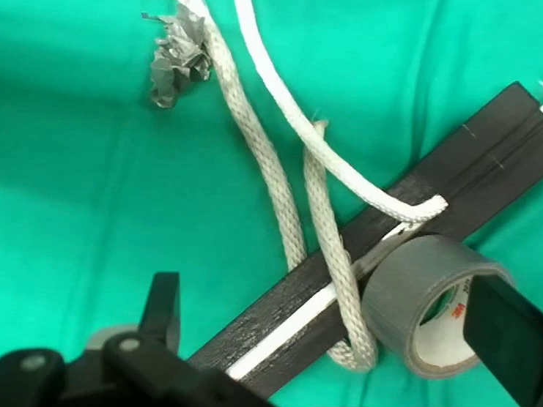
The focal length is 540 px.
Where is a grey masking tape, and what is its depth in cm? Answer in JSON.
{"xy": [418, 288], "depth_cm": 35.7}
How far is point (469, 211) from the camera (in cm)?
41.2
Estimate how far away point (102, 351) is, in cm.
11.3
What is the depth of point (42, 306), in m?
0.503
